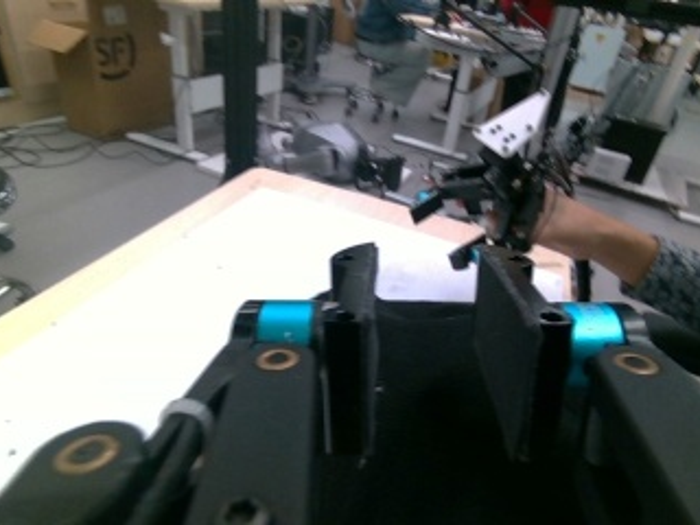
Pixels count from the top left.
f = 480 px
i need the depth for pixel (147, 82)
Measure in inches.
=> Around 102.5in
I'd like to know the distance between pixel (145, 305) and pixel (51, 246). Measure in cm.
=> Around 142.0cm
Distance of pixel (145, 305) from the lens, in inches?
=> Around 21.1in
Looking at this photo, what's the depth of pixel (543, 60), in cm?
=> Around 162.5cm
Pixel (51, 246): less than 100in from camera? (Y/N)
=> Y
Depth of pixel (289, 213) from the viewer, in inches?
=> Around 29.4in
